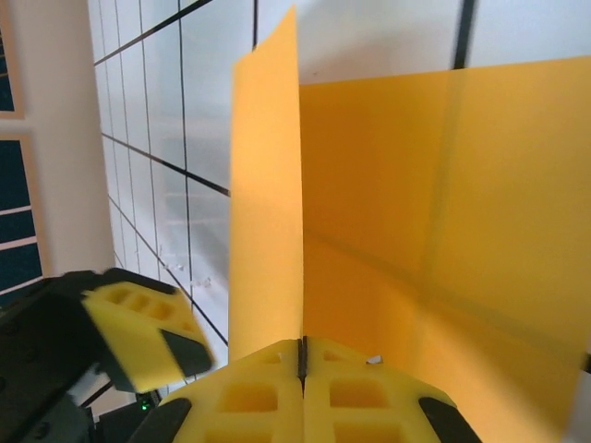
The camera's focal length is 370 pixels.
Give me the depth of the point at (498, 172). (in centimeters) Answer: 8.0 centimeters.
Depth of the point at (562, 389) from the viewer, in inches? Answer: 3.0 inches.
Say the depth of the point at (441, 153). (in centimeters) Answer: 9.1 centimeters.
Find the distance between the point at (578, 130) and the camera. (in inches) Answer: 2.6 inches.
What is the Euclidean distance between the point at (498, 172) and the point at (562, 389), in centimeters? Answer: 4.8 centimeters.
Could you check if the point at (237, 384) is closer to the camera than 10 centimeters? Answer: Yes.
